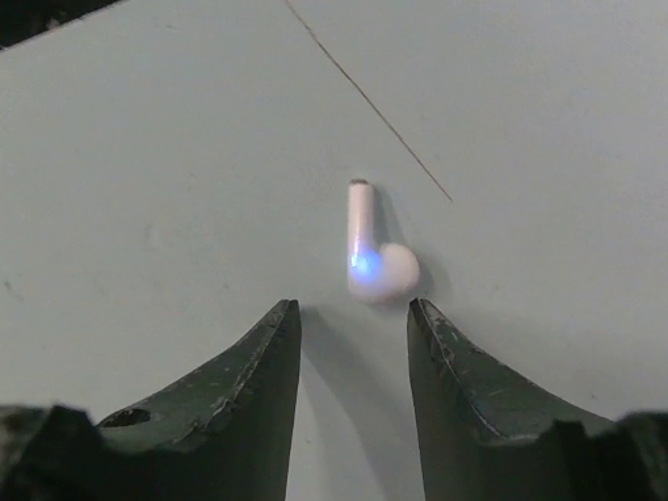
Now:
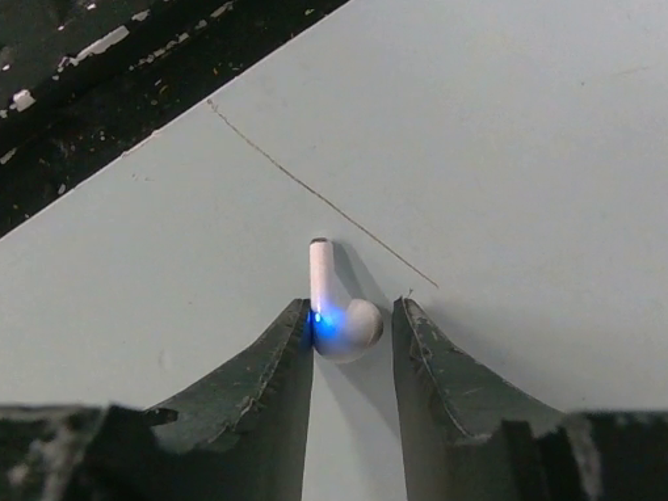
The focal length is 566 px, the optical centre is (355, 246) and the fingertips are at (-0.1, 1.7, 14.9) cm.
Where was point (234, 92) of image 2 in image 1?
out of view
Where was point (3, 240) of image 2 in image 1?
out of view
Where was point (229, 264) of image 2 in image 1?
[246, 144]
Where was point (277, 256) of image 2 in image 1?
[304, 149]
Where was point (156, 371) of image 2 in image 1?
[139, 247]
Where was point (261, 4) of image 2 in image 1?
out of view
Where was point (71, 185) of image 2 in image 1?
[65, 21]
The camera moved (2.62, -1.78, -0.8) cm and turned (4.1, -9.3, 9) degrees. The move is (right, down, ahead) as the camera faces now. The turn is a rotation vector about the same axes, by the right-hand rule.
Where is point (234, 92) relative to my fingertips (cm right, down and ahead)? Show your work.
Same point in image 1: out of view, so can't triangulate
Depth by eye ≈ 14.2 cm
Right of the camera = (x − centre x) × depth / focal length = (234 − 355) × 14.2 / 566 = -3.0 cm
Down from the camera = (y − centre y) × depth / focal length = (92 − 246) × 14.2 / 566 = -3.9 cm
Offset = (right, down, depth) − fingertips = (-3.0, -3.9, 14.2) − (-0.1, 1.7, 14.9) = (-2.9, -5.6, -0.7) cm
Is that point where the fingertips would close? no
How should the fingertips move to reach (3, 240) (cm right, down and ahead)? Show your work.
Same point in image 1: out of view, so can't triangulate
Depth by eye ≈ 14.9 cm
Right of the camera = (x − centre x) × depth / focal length = (3 − 355) × 14.9 / 566 = -9.3 cm
Down from the camera = (y − centre y) × depth / focal length = (240 − 246) × 14.9 / 566 = -0.2 cm
Offset = (right, down, depth) − fingertips = (-9.3, -0.2, 14.9) − (-0.1, 1.7, 14.9) = (-9.2, -1.9, 0.0) cm
Is that point where the fingertips would close? no
